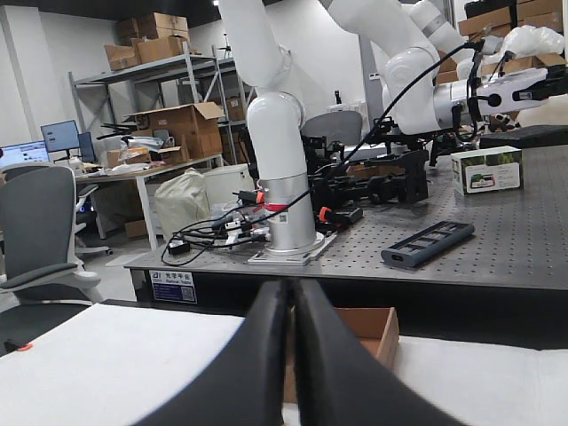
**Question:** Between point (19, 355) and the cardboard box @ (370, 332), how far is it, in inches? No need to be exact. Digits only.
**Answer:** 24

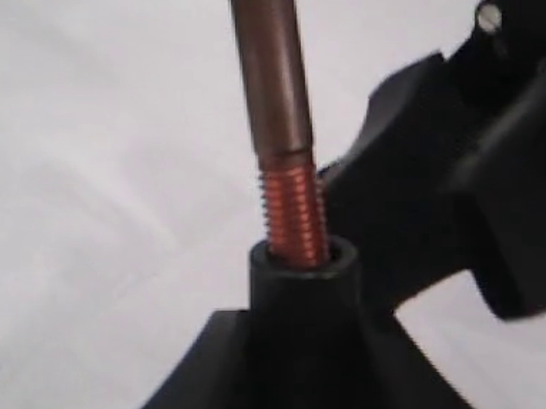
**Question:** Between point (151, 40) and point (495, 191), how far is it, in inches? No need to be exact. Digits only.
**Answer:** 21

